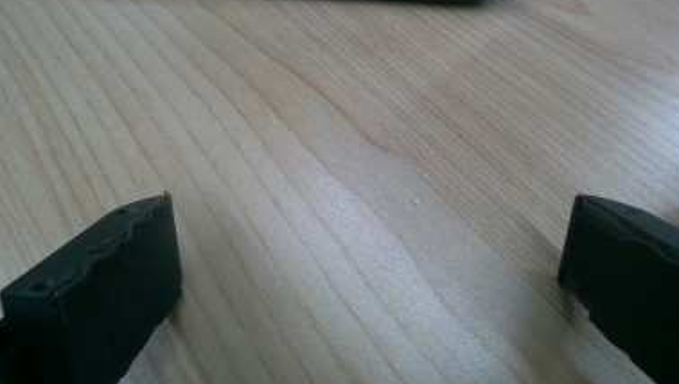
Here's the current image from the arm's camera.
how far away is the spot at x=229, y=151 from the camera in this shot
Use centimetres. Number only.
11.1
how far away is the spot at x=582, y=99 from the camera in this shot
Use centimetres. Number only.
12.0
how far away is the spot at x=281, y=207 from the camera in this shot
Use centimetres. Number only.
10.4
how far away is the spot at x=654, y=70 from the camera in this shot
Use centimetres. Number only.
12.5
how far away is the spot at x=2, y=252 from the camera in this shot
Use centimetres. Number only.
9.9
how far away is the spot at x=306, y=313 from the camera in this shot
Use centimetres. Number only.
9.2
